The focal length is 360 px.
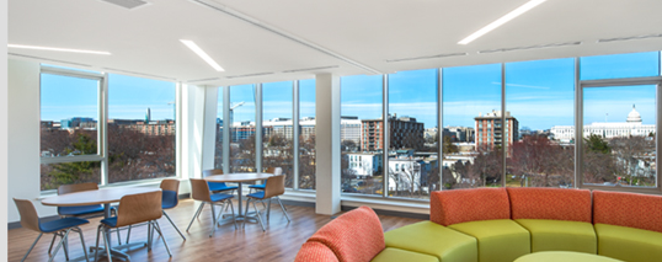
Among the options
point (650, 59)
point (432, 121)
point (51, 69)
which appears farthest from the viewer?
point (51, 69)

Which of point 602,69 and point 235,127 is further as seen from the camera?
point 235,127

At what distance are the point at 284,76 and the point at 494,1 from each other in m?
4.43

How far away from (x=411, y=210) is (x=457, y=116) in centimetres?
169

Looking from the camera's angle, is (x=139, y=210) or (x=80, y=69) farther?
(x=80, y=69)

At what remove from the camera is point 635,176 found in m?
3.97

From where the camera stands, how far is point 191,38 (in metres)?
4.21

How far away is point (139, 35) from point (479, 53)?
372 centimetres

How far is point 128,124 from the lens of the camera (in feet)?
24.7

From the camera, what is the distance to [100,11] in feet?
11.4

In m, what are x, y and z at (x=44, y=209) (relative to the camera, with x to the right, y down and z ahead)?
(-4.08, 1.22, 6.25)

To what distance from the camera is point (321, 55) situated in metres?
4.72

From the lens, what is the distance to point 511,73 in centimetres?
486

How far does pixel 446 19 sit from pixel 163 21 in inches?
101

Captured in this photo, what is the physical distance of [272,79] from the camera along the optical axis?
6.82 metres

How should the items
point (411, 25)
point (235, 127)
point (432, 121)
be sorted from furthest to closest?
point (235, 127), point (432, 121), point (411, 25)

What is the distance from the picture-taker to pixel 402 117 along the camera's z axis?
19.4ft

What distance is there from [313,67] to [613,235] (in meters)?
4.31

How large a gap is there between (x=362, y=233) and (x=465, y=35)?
7.28ft

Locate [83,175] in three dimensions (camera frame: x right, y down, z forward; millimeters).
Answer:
(-3989, 791, 6978)

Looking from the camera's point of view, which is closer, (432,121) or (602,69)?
(602,69)

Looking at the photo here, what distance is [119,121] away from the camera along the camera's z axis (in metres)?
7.42

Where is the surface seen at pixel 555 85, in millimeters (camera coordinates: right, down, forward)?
(3241, -647, 4518)
